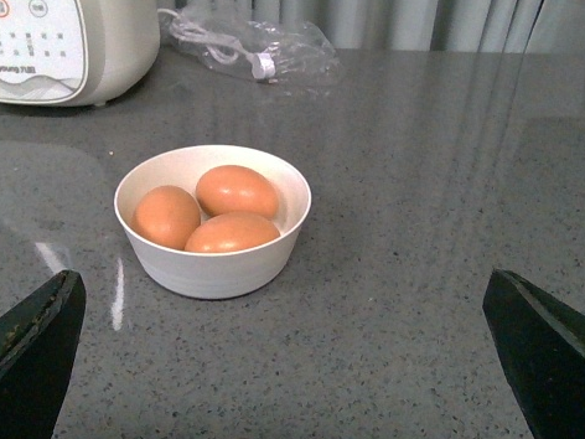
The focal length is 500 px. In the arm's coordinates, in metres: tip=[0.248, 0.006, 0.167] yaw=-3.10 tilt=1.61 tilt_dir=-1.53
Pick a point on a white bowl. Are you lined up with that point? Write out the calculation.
White bowl: at (189, 273)
Where the gripper would land if lowered straight down: below the picture
Gap right in the picture ≈ -0.035 m
Gap up in the picture ≈ 0.131 m
Picture right, in the arm's axes = (cos(yaw), sin(yaw)) = (cos(-3.10), sin(-3.10)) = (-0.999, -0.042)
Picture up, in the arm's axes = (-sin(yaw), cos(yaw)) = (0.042, -0.999)
Move = gap right × picture right + gap up × picture up = -0.035 × (-0.999, -0.042) + 0.131 × (0.042, -0.999) = (0.040, -0.129) m
Target = tip + move = (0.248, 0.006) + (0.040, -0.129) = (0.288, -0.123) m
Distance to move = √(0.040² + (-0.129)²) = 0.135 m
Lined up (within 0.02 m)? 0.135 ≥ 0.02, so no
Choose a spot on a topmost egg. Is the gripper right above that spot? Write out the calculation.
Topmost egg: at (227, 189)
Where the gripper would land if lowered straight down: below the picture
Gap right in the picture ≈ -0.014 m
Gap up in the picture ≈ 0.205 m
Picture right, in the arm's axes = (cos(yaw), sin(yaw)) = (cos(-3.10), sin(-3.10)) = (-0.999, -0.042)
Picture up, in the arm's axes = (-sin(yaw), cos(yaw)) = (0.042, -0.999)
Move = gap right × picture right + gap up × picture up = -0.014 × (-0.999, -0.042) + 0.205 × (0.042, -0.999) = (0.023, -0.204) m
Target = tip + move = (0.248, 0.006) + (0.023, -0.204) = (0.271, -0.198) m
Distance to move = √(0.023² + (-0.204)²) = 0.205 m
Lined up (within 0.02 m)? 0.205 ≥ 0.02, so no
